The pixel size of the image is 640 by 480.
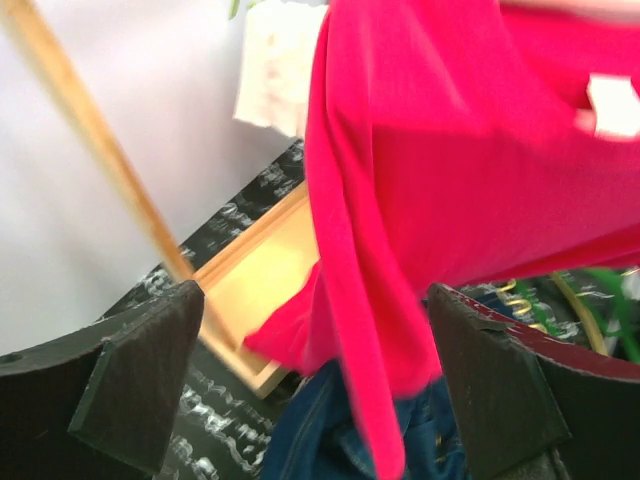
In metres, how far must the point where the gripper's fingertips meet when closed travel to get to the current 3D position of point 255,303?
0.57

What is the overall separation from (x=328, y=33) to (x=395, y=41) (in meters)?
0.03

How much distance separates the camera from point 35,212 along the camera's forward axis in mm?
535

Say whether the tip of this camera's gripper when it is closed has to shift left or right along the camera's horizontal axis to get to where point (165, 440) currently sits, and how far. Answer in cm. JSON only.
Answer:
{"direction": "left", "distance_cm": 4.4}

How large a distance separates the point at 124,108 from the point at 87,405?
1.976ft

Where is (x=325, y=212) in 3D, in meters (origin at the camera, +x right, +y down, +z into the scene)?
(0.002, -0.015, 0.192)

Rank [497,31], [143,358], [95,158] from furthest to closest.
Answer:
[95,158], [497,31], [143,358]

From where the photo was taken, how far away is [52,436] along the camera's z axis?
0.07 m

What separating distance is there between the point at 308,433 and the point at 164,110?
20.95 inches

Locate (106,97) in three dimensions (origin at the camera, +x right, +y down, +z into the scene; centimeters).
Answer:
(-30.3, -20.6, 54.4)

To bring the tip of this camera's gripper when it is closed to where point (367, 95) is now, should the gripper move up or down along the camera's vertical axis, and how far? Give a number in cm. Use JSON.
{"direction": "up", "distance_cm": 8.5}

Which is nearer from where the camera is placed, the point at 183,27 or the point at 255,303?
the point at 183,27

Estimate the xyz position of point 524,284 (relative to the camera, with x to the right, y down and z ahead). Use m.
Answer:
(0.361, 0.073, 0.689)

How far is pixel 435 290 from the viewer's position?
14.5 cm

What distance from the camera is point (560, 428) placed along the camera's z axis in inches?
2.75

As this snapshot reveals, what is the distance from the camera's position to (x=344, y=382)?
0.41 m

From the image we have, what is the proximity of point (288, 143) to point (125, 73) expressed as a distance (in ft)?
1.49

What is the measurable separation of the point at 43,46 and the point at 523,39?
288mm

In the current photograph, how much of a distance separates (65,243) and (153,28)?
347mm

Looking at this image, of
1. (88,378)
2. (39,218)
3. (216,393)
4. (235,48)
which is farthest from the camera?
(235,48)

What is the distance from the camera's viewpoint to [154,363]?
0.345ft

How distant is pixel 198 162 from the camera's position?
0.74 m

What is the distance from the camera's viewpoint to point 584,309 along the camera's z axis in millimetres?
644

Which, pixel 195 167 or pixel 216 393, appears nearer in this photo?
pixel 216 393

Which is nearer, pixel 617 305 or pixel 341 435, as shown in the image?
pixel 341 435

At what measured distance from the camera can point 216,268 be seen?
72.3 cm

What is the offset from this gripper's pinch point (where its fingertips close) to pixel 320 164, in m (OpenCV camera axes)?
(0.001, -0.057, 0.037)
